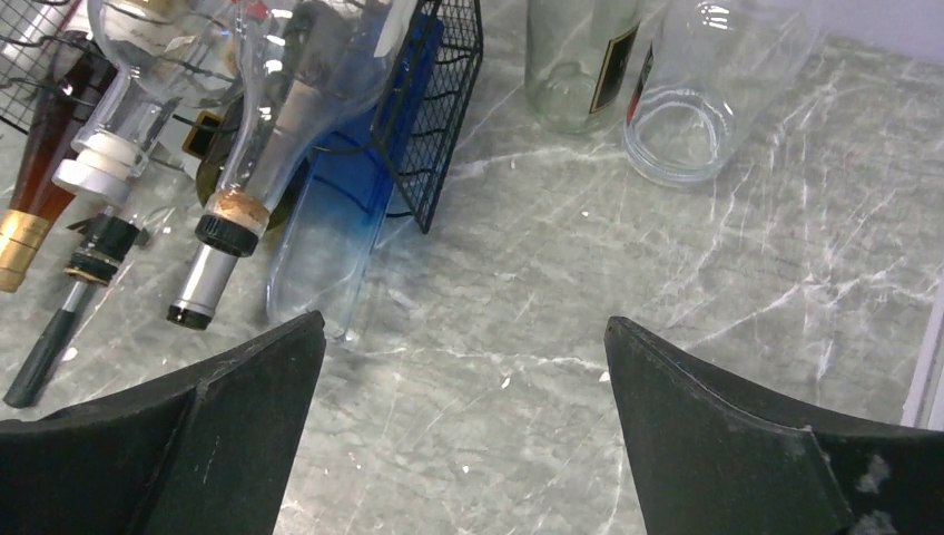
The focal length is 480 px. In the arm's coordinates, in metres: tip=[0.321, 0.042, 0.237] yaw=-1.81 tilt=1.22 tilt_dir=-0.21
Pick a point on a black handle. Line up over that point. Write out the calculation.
Black handle: pixel (30, 368)
Going straight down, the gripper lands at: (497, 393)
Offset right in the image ≈ -0.376 m
Offset up in the image ≈ 0.016 m
Image right, in the arm's axes = (cos(yaw), sin(yaw)) = (cos(-1.81), sin(-1.81)) = (-0.237, -0.972)
Image up, in the arm's axes = (-sin(yaw), cos(yaw)) = (0.972, -0.237)
Move = offset right × image right + offset up × image up = -0.376 × (-0.237, -0.972) + 0.016 × (0.972, -0.237) = (0.105, 0.362) m
New position = tip + move = (0.321, 0.042) + (0.105, 0.362) = (0.426, 0.404) m
Distance to move = √(0.105² + 0.362²) = 0.377 m
Lined up before moving (within 0.02 m)? 0.377 ≥ 0.02, so no
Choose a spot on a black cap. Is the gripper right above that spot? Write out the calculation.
Black cap: pixel (227, 236)
Going straight down, the gripper lands at: (497, 393)
Offset right in the image ≈ -0.125 m
Offset up in the image ≈ 0.059 m
Image right, in the arm's axes = (cos(yaw), sin(yaw)) = (cos(-1.81), sin(-1.81)) = (-0.237, -0.972)
Image up, in the arm's axes = (-sin(yaw), cos(yaw)) = (0.972, -0.237)
Move = offset right × image right + offset up × image up = -0.125 × (-0.237, -0.972) + 0.059 × (0.972, -0.237) = (0.087, 0.108) m
New position = tip + move = (0.321, 0.042) + (0.087, 0.108) = (0.408, 0.150) m
Distance to move = √(0.087² + 0.108²) = 0.139 m
Lined up (within 0.02 m)? 0.139 ≥ 0.02, so no
